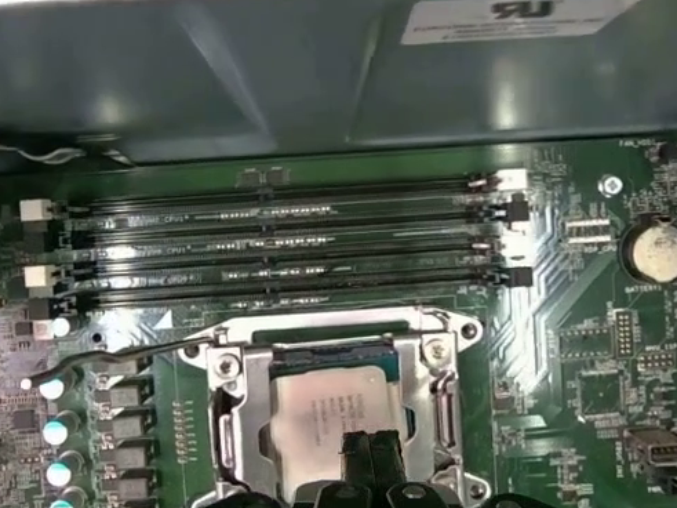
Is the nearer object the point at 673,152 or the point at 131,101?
the point at 131,101

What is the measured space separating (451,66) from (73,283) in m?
0.135

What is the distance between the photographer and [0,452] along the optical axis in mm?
186

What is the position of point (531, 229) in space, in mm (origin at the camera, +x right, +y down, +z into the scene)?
(66, -8, 188)

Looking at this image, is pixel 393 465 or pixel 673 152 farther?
pixel 673 152

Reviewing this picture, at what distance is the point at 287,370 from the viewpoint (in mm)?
181

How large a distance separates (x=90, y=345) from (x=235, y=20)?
0.148 m

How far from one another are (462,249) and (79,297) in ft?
0.423

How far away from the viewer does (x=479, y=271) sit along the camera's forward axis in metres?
0.183

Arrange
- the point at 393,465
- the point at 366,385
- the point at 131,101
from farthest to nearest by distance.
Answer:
the point at 366,385 > the point at 393,465 > the point at 131,101

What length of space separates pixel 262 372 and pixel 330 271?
4.0 cm

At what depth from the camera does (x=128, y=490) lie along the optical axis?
18.1 centimetres

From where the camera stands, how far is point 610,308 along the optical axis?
7.50 inches

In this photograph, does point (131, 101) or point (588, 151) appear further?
point (588, 151)

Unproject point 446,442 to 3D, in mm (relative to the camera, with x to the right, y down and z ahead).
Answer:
(36, 63, 185)

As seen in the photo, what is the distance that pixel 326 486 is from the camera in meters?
0.113

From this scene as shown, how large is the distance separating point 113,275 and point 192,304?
2.8cm

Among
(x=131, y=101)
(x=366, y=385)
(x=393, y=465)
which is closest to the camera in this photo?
(x=131, y=101)

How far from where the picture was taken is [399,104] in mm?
124

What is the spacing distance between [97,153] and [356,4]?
132 millimetres

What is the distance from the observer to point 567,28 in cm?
8.0

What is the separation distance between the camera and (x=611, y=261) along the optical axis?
0.623 feet

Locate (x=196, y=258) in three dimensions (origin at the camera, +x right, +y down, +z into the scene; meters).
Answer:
(-0.048, 0.002, 0.184)
